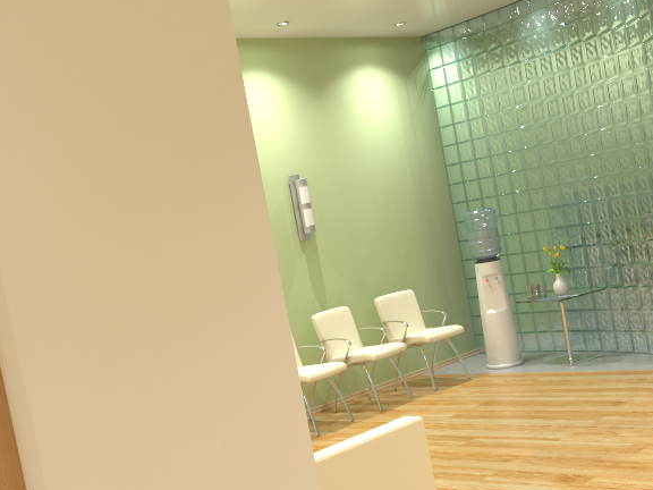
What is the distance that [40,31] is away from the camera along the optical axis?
282 centimetres

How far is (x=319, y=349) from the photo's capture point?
9036 millimetres

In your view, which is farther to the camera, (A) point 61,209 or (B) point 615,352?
(B) point 615,352

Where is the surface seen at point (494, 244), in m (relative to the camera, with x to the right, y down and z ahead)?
(1.58, 0.00, 9.46)

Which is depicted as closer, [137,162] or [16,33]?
[16,33]

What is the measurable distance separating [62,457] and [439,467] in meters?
3.97

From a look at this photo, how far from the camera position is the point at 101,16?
297 cm

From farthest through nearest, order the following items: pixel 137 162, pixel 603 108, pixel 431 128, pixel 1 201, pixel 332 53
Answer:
pixel 431 128 > pixel 332 53 > pixel 603 108 > pixel 137 162 > pixel 1 201

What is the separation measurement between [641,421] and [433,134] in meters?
4.65

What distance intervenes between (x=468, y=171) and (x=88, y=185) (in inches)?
307

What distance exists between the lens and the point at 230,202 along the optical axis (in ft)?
10.6

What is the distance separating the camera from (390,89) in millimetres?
10105

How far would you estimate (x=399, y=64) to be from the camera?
403 inches

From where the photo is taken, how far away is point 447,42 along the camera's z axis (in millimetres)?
10317

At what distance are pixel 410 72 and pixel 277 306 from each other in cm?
737

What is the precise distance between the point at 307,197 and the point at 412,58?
230 centimetres

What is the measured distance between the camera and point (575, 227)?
30.9 ft

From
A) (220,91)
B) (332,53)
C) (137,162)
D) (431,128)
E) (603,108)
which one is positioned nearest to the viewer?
(137,162)

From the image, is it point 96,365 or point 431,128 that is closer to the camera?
point 96,365

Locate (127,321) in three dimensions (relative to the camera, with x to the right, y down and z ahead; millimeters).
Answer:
(-579, 223, 2908)

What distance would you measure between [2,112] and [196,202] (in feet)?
2.18

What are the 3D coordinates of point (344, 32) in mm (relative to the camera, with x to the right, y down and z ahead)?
(161, -1963, 9453)

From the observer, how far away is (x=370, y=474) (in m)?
4.12
